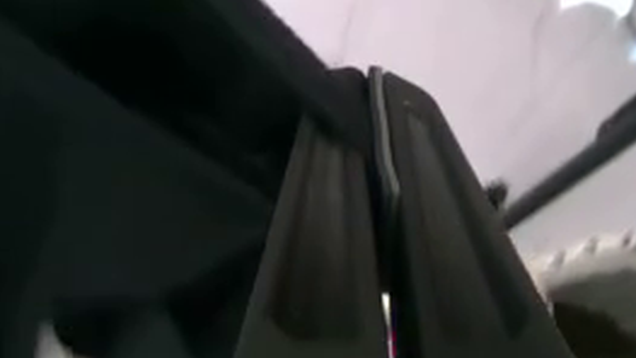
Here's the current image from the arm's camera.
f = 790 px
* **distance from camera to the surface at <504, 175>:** 1.24m
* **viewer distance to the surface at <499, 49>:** 1.33m
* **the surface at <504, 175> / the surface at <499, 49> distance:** 0.23m
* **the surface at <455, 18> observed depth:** 1.33m
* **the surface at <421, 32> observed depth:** 1.30m
